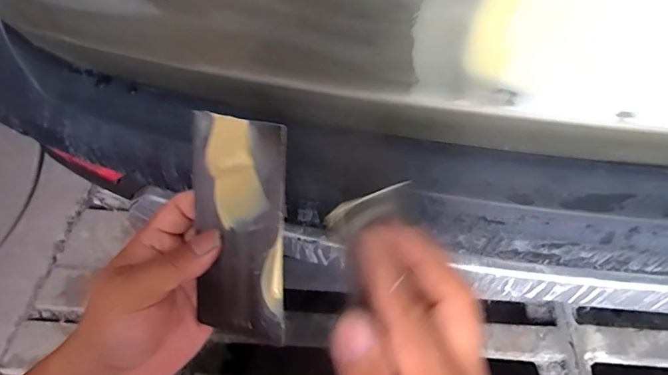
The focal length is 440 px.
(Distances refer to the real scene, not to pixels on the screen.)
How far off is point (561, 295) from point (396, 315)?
30.8 centimetres

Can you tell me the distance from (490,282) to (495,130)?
169mm

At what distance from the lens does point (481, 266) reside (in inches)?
16.27

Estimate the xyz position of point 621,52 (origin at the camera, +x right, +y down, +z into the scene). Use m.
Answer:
(0.174, -0.081, 0.267)

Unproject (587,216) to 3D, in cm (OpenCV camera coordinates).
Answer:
(19.4, 2.2, 33.8)

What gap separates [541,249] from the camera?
1.203 ft

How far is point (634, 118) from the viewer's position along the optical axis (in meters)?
0.292

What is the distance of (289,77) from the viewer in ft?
1.092

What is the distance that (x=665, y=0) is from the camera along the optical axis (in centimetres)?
24.7

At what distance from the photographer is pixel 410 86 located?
306 millimetres

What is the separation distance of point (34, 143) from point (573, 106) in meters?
1.254

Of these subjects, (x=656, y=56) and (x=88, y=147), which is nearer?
(x=656, y=56)

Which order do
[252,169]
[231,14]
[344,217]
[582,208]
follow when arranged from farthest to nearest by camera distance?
[582,208]
[231,14]
[252,169]
[344,217]

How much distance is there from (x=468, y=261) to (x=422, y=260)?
0.733 feet

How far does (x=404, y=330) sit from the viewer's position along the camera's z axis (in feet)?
0.623

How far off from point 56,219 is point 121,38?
2.928 ft

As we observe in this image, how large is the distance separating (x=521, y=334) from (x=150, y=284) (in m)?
0.846

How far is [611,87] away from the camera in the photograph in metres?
0.283

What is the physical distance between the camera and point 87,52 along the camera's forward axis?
1.253 feet

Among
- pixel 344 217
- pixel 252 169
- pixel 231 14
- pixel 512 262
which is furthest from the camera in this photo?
pixel 512 262

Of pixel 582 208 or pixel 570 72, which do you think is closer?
pixel 570 72

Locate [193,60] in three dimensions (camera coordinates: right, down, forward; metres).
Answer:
(-0.105, -0.095, 0.331)

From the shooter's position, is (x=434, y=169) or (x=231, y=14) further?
(x=434, y=169)
